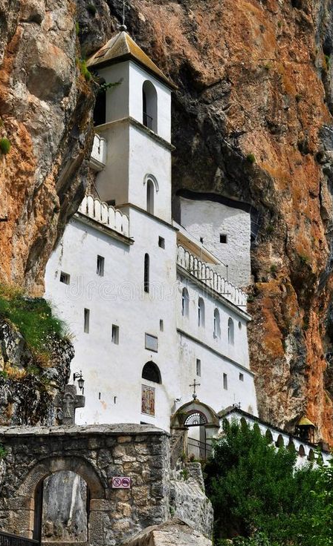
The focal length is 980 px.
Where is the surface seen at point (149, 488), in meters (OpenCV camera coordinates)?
(-0.23, 2.91, 13.21)

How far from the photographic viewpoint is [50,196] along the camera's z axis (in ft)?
89.6

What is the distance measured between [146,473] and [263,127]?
34036 millimetres

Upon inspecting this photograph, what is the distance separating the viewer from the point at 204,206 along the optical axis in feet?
144

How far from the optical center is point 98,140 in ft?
121

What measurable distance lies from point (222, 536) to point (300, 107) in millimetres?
26365

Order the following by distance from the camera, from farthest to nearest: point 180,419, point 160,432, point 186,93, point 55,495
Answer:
point 186,93 → point 180,419 → point 55,495 → point 160,432

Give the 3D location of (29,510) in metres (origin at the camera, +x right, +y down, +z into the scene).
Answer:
(-1.85, 3.22, 13.24)

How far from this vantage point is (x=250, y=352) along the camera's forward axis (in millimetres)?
43700

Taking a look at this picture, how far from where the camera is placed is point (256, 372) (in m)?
43.6

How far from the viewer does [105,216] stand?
33.9 m

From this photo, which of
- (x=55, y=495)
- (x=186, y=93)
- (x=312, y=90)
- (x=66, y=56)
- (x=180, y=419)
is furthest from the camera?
(x=312, y=90)

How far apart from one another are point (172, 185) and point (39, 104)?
17313 mm

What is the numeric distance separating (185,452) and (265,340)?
14.9 meters

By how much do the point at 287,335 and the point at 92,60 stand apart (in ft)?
50.4

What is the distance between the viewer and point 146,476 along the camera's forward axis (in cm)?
1322

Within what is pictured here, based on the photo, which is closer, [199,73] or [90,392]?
[90,392]

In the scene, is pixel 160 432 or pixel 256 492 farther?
pixel 256 492

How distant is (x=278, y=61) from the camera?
47332 millimetres

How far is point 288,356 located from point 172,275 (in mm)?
9506

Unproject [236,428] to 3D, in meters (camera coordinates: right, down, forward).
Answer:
(2.29, 5.08, 31.95)

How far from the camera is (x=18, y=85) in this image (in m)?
25.0

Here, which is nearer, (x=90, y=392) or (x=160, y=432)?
(x=160, y=432)
